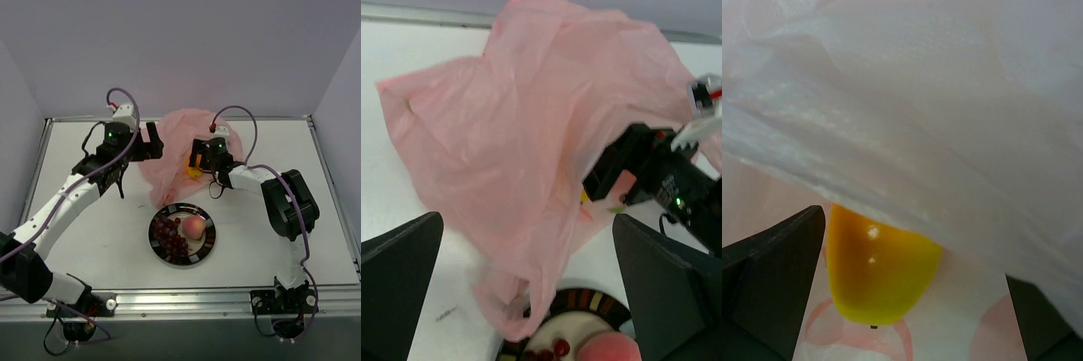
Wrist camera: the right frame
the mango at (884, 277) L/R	Left
